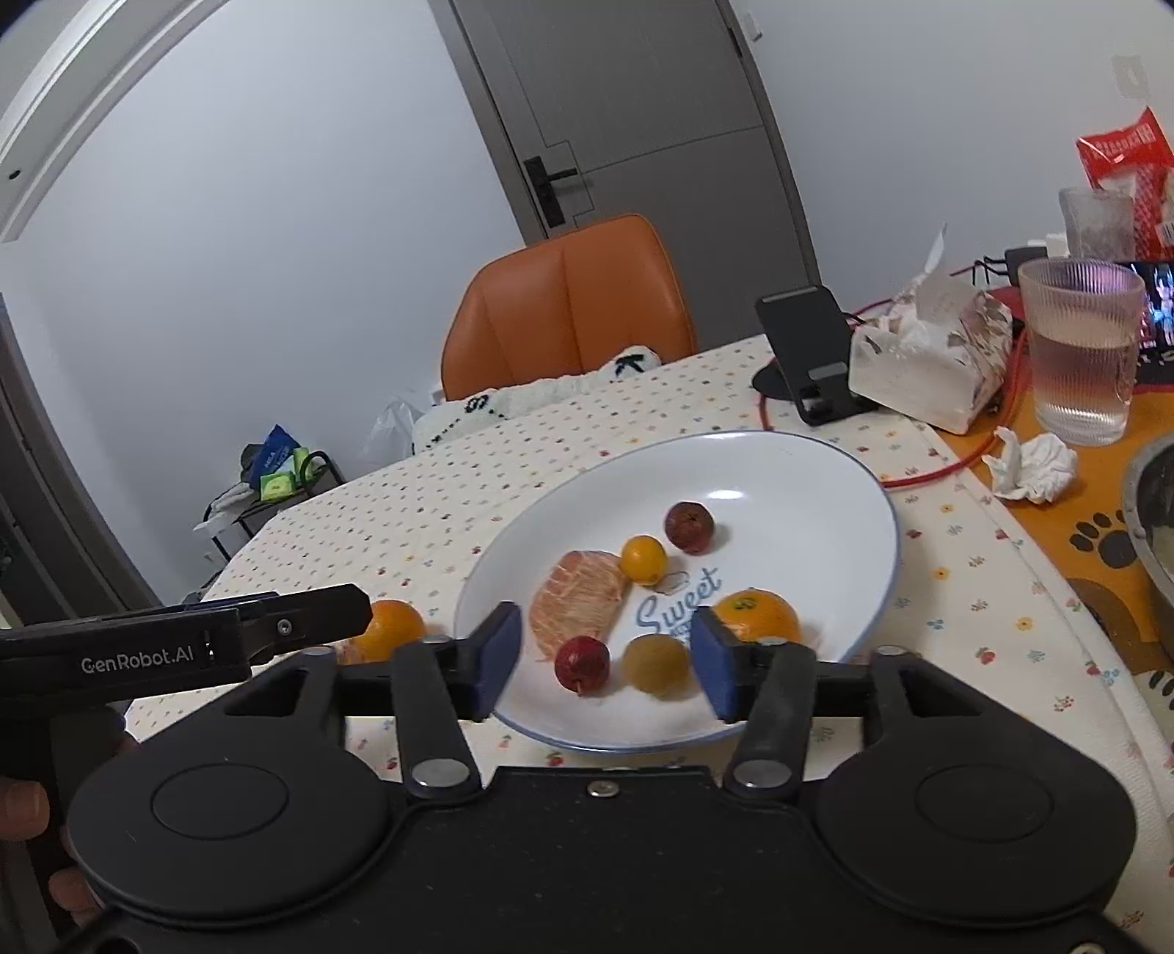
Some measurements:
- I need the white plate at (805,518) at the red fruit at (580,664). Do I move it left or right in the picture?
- Left.
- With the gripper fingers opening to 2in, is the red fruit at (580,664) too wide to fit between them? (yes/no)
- No.
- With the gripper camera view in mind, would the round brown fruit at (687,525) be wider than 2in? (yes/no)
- No.
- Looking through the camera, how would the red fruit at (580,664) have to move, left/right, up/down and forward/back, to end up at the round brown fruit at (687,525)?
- Right by 2.0in; up by 2.1in; forward by 2.4in.
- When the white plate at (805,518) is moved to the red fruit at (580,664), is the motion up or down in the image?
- Down.
